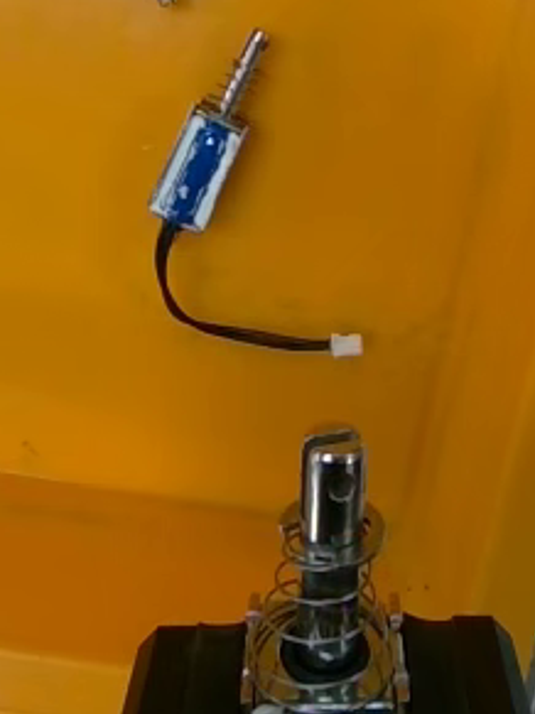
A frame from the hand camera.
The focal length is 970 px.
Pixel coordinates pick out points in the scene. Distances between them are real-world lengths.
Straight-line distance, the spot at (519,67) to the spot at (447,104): 21 millimetres.
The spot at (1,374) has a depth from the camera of 275 millimetres.
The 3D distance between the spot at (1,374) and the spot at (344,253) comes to 100 millimetres.
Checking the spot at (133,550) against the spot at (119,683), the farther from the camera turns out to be the spot at (133,550).
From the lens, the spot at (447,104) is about 243 millimetres away.
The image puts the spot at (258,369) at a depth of 272 millimetres.
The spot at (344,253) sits 259 millimetres from the camera.
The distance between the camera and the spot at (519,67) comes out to 231 millimetres.
